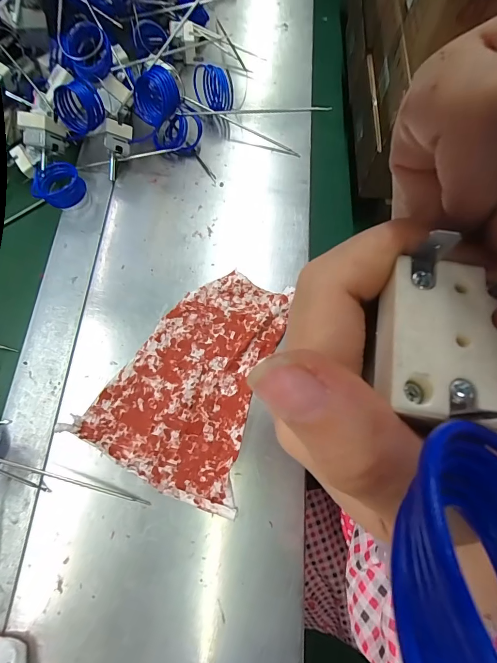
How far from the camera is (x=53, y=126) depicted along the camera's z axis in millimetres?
343

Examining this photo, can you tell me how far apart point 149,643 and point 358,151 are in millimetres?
1253

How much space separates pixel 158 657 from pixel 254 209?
1.299 ft

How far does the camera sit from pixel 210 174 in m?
0.385

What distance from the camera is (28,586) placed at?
0.850ft

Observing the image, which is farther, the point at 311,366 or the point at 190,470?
the point at 190,470

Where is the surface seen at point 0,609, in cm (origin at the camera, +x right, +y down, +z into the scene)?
(-18.4, 20.7, 25.6)

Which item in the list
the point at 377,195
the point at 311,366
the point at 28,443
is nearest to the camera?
the point at 311,366

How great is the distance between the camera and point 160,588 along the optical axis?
10.28 inches

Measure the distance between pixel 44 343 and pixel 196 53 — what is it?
398 millimetres

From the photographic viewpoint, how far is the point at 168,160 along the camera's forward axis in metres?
0.390

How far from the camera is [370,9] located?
3.308 feet

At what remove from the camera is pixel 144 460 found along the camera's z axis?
0.284 m

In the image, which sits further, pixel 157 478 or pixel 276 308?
pixel 276 308

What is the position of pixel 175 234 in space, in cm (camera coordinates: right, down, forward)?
(-7.7, -10.2, 36.1)

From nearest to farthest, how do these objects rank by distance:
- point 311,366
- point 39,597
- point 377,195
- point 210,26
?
point 311,366, point 39,597, point 210,26, point 377,195

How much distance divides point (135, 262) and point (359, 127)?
1059 millimetres

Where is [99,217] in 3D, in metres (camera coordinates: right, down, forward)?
(-0.160, -0.122, 0.369)

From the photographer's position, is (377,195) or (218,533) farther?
(377,195)

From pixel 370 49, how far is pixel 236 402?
3.994ft

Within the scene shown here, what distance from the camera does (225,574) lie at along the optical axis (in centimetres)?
26.6

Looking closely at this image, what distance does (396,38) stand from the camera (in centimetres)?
85.3

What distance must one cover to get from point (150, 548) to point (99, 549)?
0.040m
